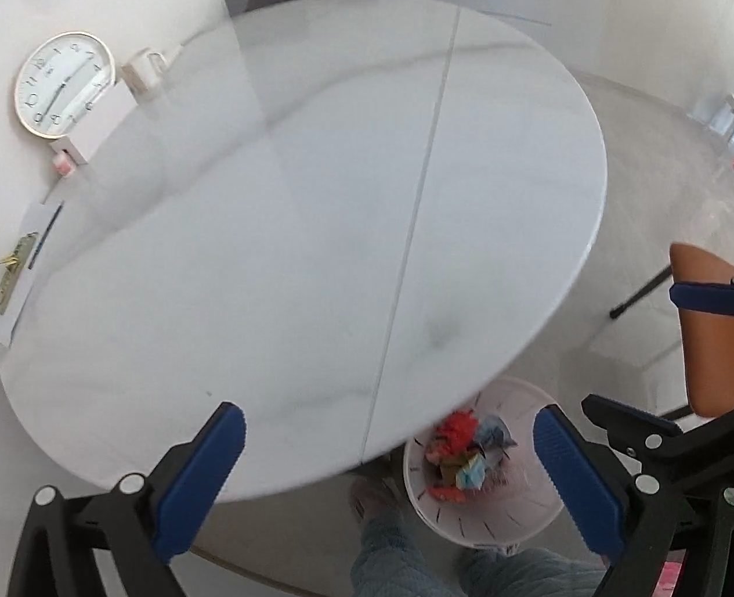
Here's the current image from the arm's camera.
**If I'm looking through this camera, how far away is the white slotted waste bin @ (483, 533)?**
Roughly 17.6 in.

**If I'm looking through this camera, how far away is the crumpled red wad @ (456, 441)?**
Roughly 23.1 in.

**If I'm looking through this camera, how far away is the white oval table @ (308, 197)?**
Roughly 15.2 in.

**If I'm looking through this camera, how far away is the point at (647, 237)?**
Roughly 46.0 in.

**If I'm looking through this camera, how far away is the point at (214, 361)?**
Roughly 12.2 in.

